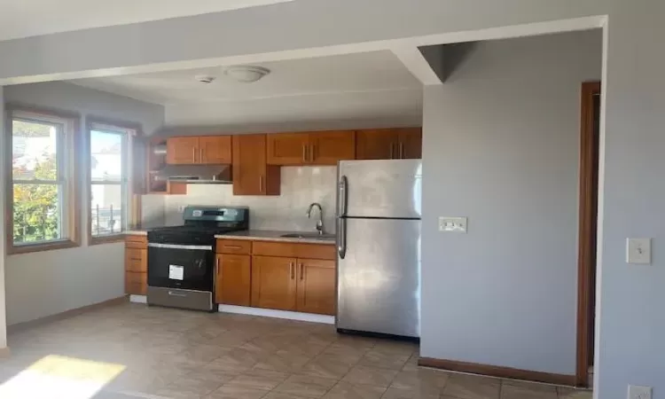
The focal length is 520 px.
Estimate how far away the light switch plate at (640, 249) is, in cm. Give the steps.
Edges: (638, 237), (638, 264)
Real size: about 11.2 cm
Size in the image = 264 - 237 = 27 px
Depth = focal length * real size / size in the image = 520 * 11.2 / 27 = 215.7 cm
